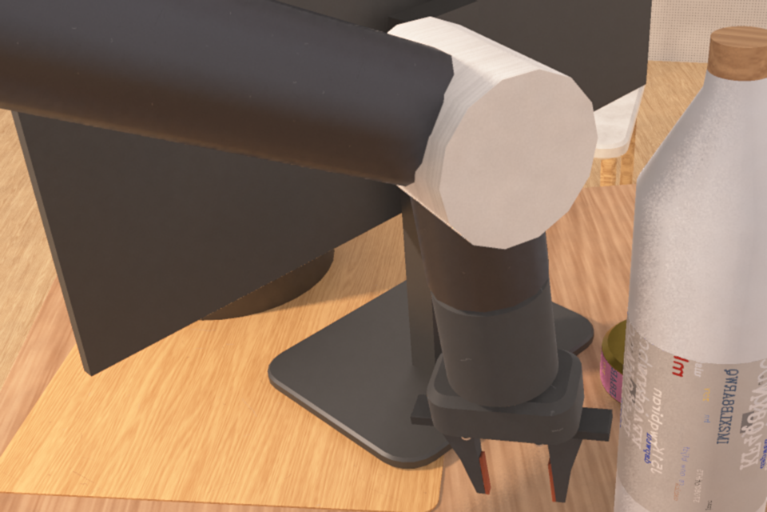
1. which one closer to camera, point x=363, y=275 or point x=673, y=47?
point x=363, y=275
2. Give me the range from the camera to point x=733, y=370.
Close to 50.8 centimeters.
3. What depth does the camera see point x=364, y=322 at?
About 81.0 centimeters from the camera.
4. Let me check the distance from point x=363, y=275 to point x=364, y=322.
Looks like 8.8 centimeters.
5. How far is point x=660, y=374 from where the picture was taken?
Looks like 52.7 centimeters.
6. Along the viewing direction, how far away is point x=178, y=144?
I'd say 54.4 centimeters.
